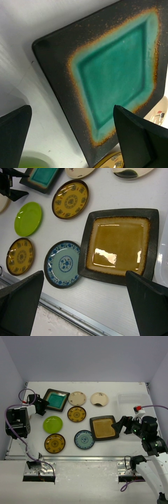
Input: How far must the end effector move forward until its tips are level with the teal plate located at (x=114, y=72)? Reply in plain English.
Output: 0.061 m more.
Input: Is the teal plate located at (x=114, y=72) on the gripper's line, within 0.02 m?
Output: no
